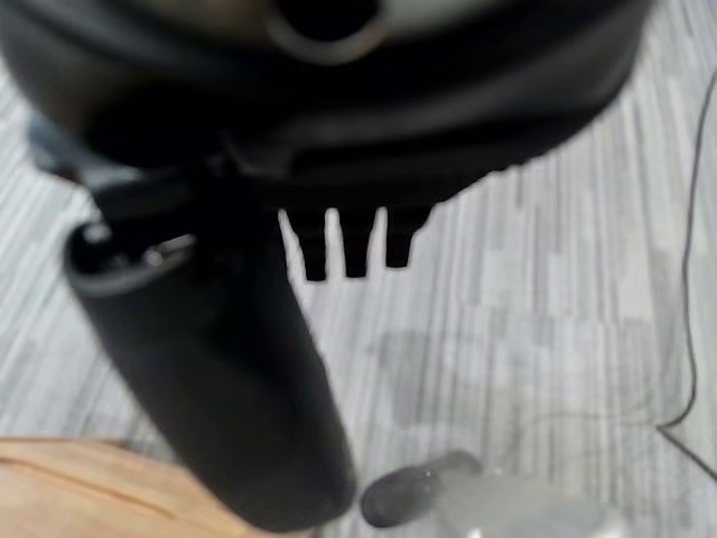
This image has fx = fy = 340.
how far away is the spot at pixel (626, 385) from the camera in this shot 60.0 centimetres
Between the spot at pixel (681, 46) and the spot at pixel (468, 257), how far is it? 101.5 centimetres
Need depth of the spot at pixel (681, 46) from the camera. 97.2 centimetres
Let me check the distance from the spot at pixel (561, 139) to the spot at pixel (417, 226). 4.7 centimetres
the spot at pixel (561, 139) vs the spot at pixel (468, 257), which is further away the spot at pixel (468, 257)
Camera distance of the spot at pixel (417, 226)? 9.7 centimetres
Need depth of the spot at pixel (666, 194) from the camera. 75.0 centimetres
